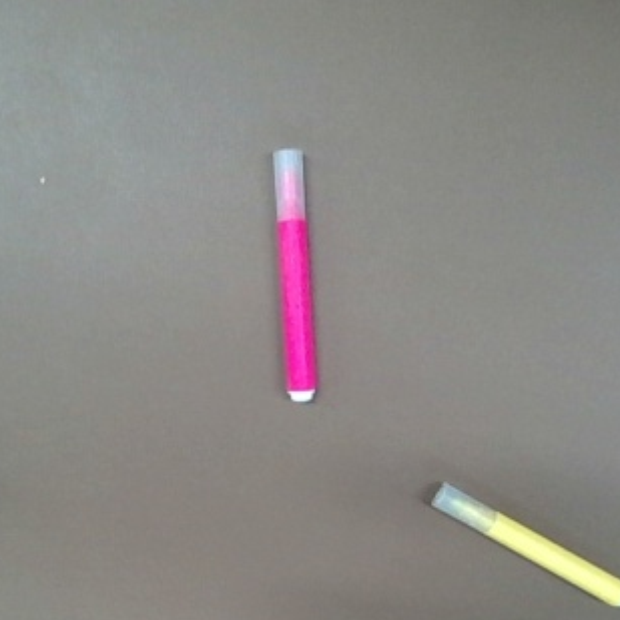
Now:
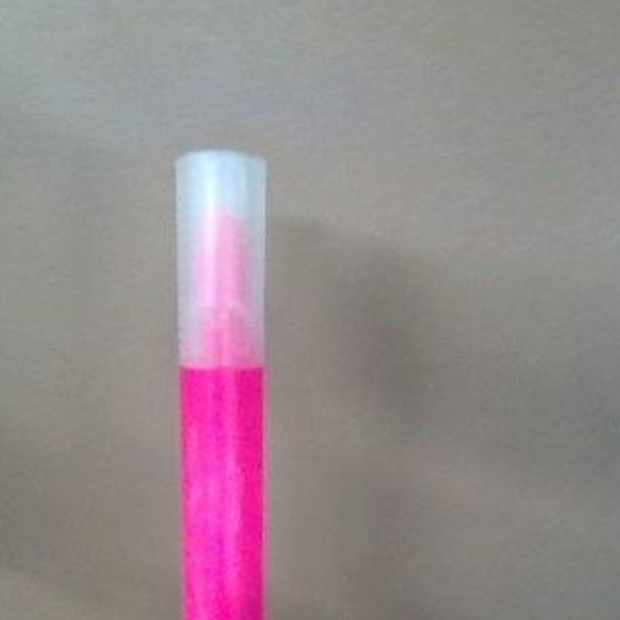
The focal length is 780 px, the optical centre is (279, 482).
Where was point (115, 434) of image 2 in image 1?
[150, 319]
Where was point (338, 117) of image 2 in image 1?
[244, 151]
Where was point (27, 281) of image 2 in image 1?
[103, 244]
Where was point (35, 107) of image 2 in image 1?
[105, 161]
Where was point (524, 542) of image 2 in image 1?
[366, 354]
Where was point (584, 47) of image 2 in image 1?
[349, 110]
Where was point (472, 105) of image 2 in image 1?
[304, 139]
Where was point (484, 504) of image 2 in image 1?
[342, 335]
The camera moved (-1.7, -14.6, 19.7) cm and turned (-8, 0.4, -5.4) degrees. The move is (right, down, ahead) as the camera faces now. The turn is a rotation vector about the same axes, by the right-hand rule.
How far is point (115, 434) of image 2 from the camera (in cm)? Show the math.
In image 1: (150, 319)
Lens distortion: small
Without the rotation = (150, 319) rotated by (8, -0.4, 5.4) degrees = (161, 189)
Parallax in y = 189 - 434 = -245 px
Pixels from centre = 189 - 482 = -293 px
Depth = (focal length × move down - pixels from centre × move ahead) / parallax = (780 × (-14.6) - (-293) × 19.7) / (-245) = (-11388 - (-5772.1)) / (-245) = -5615.9 / (-245) = 22.9 cm
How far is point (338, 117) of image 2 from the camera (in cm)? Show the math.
In image 1: (244, 151)
Lens distortion: small
Without the rotation = (244, 151) rotated by (8, -0.4, 5.4) degrees = (275, 11)
Parallax in y = 11 - 117 = -106 px
Pixels from centre = 11 - 482 = -471 px
Depth = (focal length × move down - pixels from centre × move ahead) / parallax = (780 × (-14.6) - (-471) × 19.7) / (-106) = (-11388 - (-9278.7)) / (-106) = -2109.3 / (-106) = 19.9 cm
